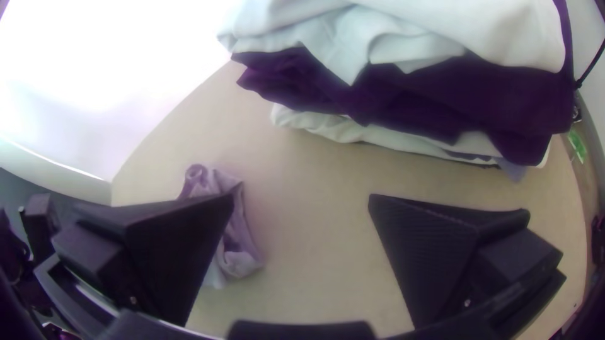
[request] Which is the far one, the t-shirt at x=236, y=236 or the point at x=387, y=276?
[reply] the t-shirt at x=236, y=236
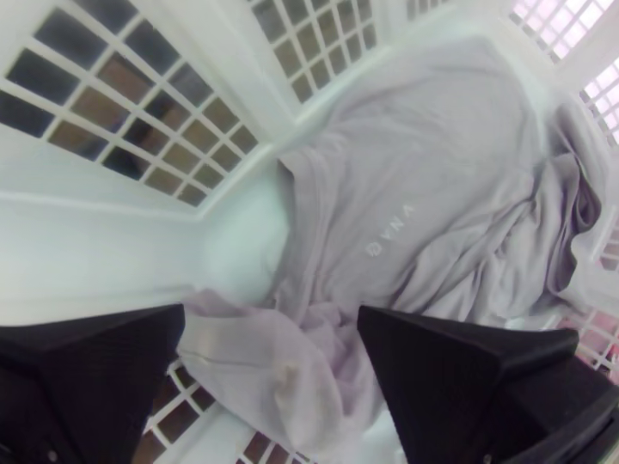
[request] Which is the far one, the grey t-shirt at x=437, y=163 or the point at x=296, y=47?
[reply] the grey t-shirt at x=437, y=163
